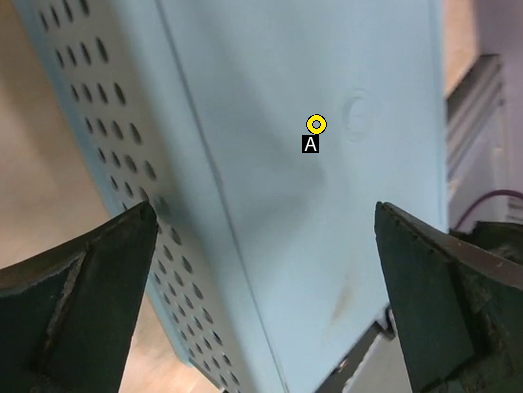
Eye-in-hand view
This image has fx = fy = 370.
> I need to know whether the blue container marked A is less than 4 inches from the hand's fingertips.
yes
